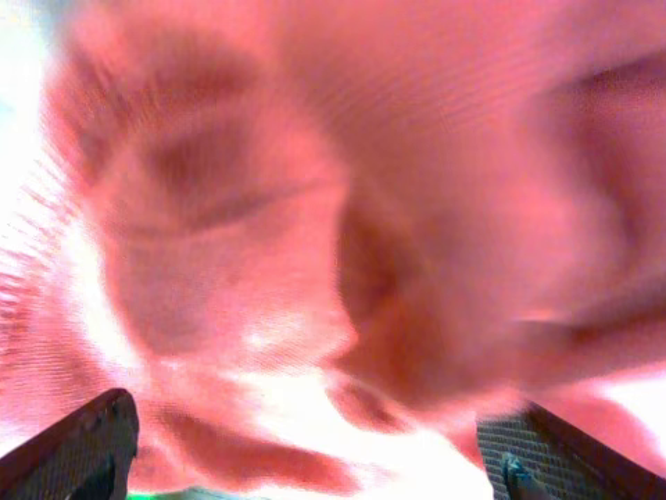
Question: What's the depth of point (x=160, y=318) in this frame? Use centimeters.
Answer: 10.2 centimeters.

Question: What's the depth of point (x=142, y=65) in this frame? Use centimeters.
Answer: 7.4 centimeters.

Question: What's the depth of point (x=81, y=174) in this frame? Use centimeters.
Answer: 8.4 centimeters.

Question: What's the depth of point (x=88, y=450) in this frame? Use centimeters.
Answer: 7.3 centimeters.

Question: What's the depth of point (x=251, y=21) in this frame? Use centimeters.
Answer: 6.9 centimeters.

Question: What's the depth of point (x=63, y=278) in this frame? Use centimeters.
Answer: 9.7 centimeters.

